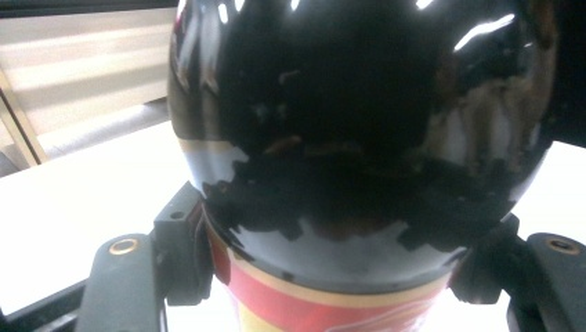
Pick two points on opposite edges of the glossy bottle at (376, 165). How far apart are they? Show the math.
True size ~ 6.7 cm
Edge pixels: (190, 165), (538, 165)
Apparent size = 538 - 190 = 348 px
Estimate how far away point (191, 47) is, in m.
0.053
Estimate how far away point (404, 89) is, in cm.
4.4
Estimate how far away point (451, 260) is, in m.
0.065
